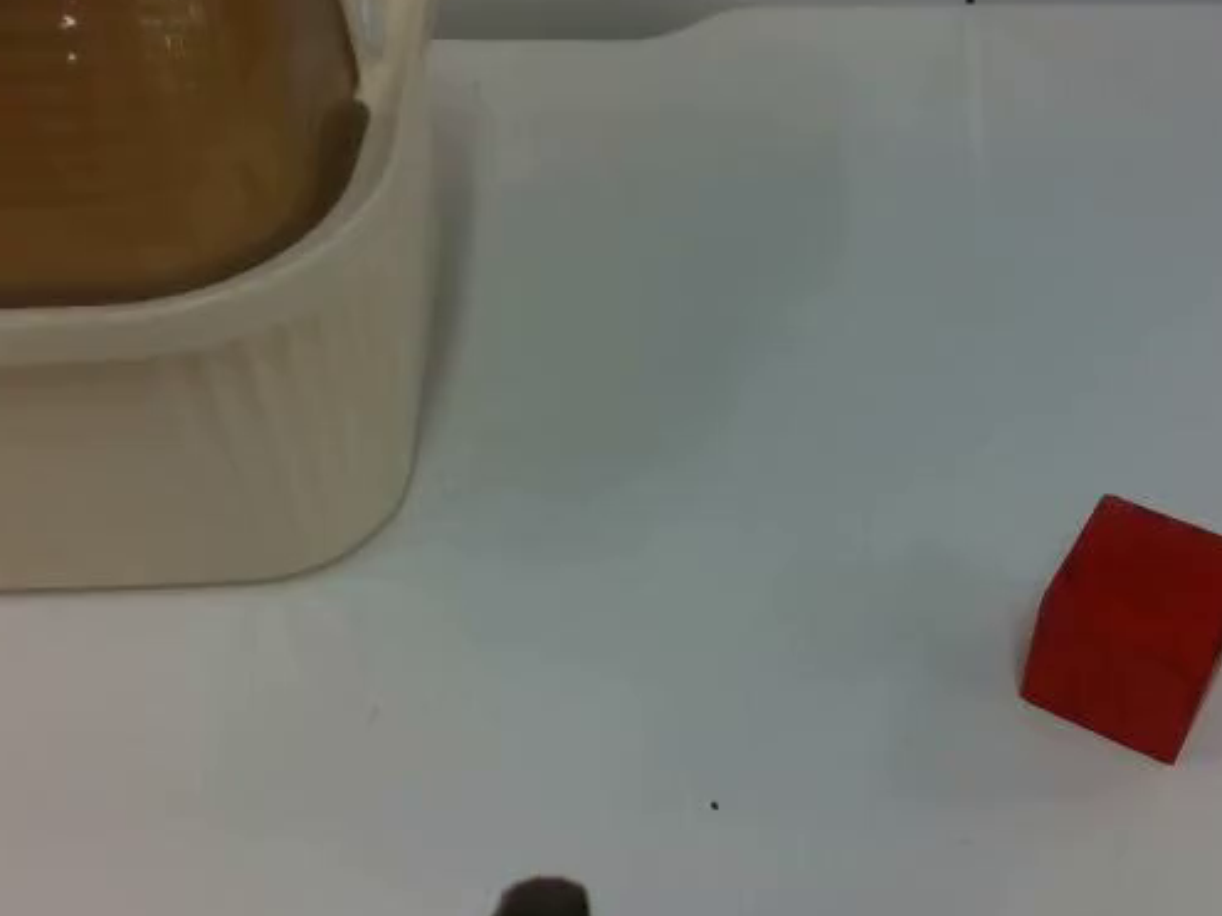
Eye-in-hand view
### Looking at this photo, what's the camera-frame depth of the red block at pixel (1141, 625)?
0.419 meters

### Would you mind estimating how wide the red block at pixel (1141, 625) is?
0.050 meters

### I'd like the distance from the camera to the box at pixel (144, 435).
0.439 meters

